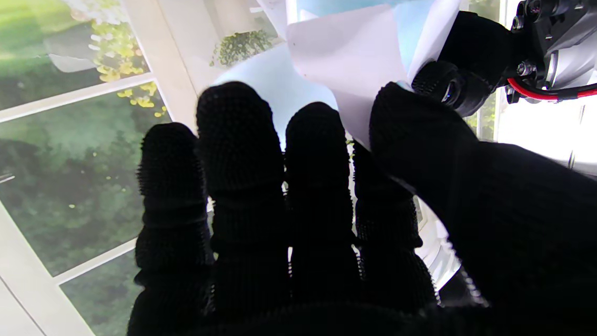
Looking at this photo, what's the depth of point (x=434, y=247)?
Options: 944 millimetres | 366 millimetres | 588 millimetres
944 millimetres
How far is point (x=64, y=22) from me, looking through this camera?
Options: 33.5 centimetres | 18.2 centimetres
33.5 centimetres
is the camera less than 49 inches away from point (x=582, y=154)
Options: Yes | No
No
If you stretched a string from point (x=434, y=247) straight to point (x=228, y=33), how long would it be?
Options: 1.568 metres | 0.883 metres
0.883 metres
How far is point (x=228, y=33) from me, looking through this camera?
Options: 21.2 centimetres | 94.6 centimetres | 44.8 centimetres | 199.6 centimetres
44.8 centimetres
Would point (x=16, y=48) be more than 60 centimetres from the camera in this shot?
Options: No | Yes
No
